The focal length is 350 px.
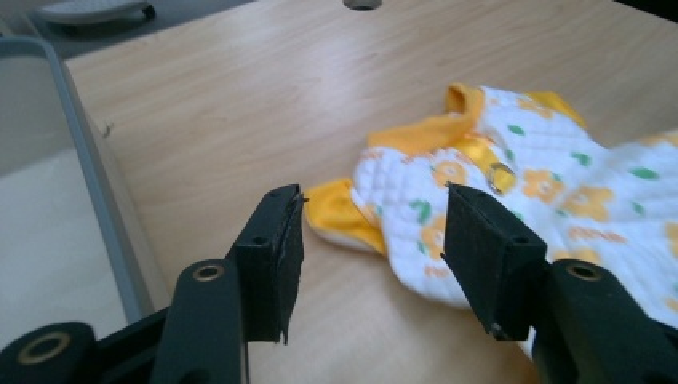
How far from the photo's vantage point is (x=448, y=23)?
399 millimetres

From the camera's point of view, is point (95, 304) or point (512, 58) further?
point (512, 58)

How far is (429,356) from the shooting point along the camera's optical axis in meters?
0.186

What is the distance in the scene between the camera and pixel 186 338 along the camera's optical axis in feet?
0.171

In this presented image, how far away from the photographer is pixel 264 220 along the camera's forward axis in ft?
0.270

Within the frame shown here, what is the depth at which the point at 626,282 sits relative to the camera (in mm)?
176

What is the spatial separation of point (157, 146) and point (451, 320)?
0.846ft

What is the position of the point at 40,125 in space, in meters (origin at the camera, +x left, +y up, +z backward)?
(0.221, 0.049, -0.255)

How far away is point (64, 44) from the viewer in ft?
4.792

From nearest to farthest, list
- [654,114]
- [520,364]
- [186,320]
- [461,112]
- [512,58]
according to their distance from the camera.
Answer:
[186,320]
[520,364]
[461,112]
[654,114]
[512,58]

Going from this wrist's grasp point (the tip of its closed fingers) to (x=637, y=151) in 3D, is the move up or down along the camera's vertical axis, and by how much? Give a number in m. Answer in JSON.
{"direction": "up", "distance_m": 0.032}

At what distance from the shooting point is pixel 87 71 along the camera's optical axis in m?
0.355

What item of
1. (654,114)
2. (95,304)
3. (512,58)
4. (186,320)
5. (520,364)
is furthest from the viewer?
(512,58)

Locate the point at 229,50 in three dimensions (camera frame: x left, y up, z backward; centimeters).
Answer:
(11.9, 15.3, -37.4)

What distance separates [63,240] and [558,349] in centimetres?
28.3

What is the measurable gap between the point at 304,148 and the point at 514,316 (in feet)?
0.746

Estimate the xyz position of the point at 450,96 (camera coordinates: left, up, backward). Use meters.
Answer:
(-0.095, 0.082, -0.296)

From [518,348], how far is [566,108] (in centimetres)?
21.3

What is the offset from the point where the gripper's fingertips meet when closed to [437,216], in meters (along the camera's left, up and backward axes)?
(-0.049, -0.007, -0.094)

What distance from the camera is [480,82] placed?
1.085ft

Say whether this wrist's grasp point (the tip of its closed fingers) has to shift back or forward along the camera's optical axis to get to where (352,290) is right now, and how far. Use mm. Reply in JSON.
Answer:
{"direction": "forward", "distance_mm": 96}

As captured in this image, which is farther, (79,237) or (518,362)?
(79,237)

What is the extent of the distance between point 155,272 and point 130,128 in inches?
6.59

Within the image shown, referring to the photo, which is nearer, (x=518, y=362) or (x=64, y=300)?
(x=518, y=362)

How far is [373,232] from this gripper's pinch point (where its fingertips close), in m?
0.110

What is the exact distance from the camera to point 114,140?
29.3cm

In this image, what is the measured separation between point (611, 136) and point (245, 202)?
0.299 metres
